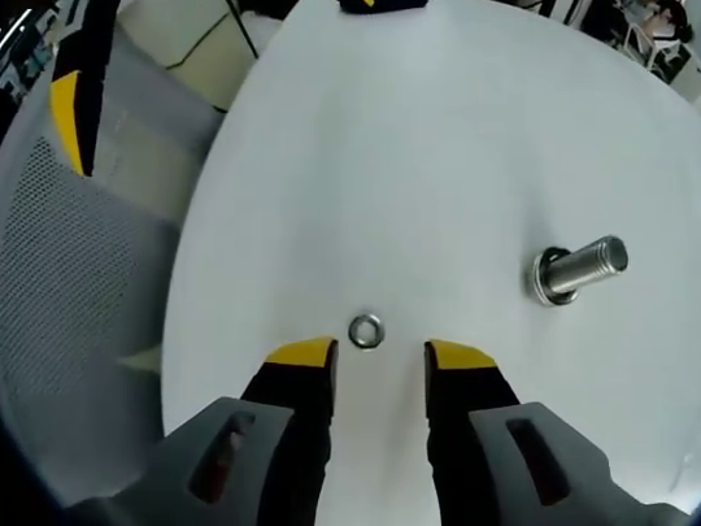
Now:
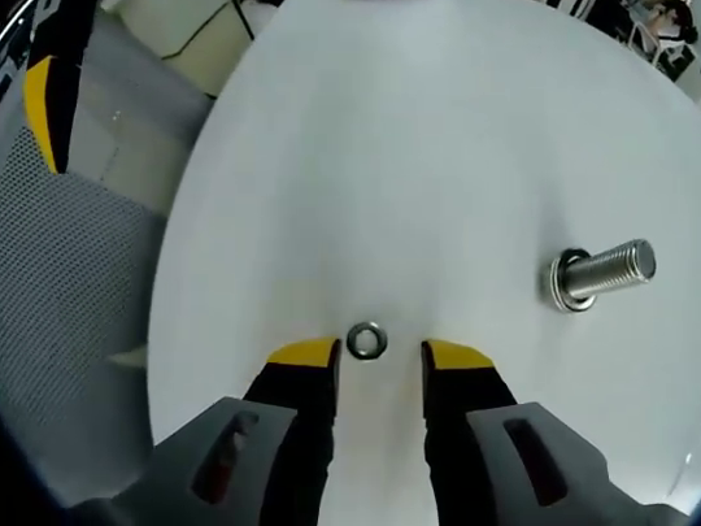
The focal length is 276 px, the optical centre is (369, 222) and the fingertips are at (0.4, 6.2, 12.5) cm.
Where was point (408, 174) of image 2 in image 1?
[401, 182]
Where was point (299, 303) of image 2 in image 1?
[303, 301]
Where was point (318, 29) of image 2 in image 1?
[319, 47]
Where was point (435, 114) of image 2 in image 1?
[427, 126]
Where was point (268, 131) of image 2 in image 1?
[275, 145]
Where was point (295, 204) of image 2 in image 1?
[299, 211]
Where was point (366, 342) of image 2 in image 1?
[365, 332]
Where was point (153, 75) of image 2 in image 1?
[161, 87]
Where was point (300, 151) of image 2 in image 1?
[304, 162]
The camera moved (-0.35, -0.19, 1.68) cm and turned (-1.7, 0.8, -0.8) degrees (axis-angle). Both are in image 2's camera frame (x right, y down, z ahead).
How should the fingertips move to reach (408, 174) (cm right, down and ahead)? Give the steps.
In image 1: (401, 182)
Lens distortion: small
Corrected for the turn = (401, 182) rotated by (1.7, -0.8, 0.8) degrees = (398, 174)
Disparity in x = 398 - 408 = -10 px
Pixels from centre = 398 - 369 = 29 px
Depth = (focal length × move right - pixels from centre × move ahead) / disparity = (276 × (-0.35) - 29 × 1.68) / (-10) = (-96.6 - 48.72) / (-10) = -145.32 / (-10) = 14.5 cm
Right of the camera = (x - centre x) × depth / focal length = (408 - 369) × 14.5 / 276 = 2.0 cm
Down from the camera = (y - centre y) × depth / focal length = (174 - 222) × 14.5 / 276 = -2.5 cm
Offset = (right, down, depth) - fingertips = (2.0, -2.5, 14.5) - (0.4, 6.2, 12.5) = (1.6, -8.7, 2.0) cm
Would the fingertips close on that exact spot? no
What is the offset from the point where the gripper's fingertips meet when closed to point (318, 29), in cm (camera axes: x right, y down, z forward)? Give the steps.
In image 1: (319, 47)
Lens distortion: too large to triangulate
Estimated depth ≈ 21.0 cm
Right of the camera ≈ -4.8 cm
Down from the camera ≈ -18.3 cm
Offset = (right, down, depth) - fingertips = (-4.8, -18.3, 21.0) - (0.4, 6.2, 12.5) = (-5.2, -24.5, 8.5) cm
Would the fingertips close on that exact spot? no
